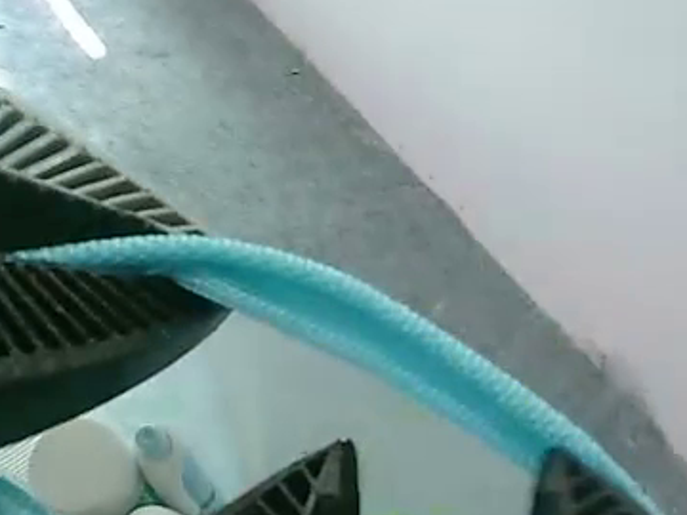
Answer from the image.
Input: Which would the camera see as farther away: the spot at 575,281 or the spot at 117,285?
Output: The spot at 575,281
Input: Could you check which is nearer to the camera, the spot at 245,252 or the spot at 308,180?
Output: The spot at 245,252
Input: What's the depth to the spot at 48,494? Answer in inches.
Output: 11.3 inches
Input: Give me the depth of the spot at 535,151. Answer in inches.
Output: 20.0 inches
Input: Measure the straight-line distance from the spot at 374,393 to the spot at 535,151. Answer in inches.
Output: 8.0 inches
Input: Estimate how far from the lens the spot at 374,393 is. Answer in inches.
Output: 15.1 inches
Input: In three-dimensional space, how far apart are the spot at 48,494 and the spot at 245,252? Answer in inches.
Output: 7.3 inches
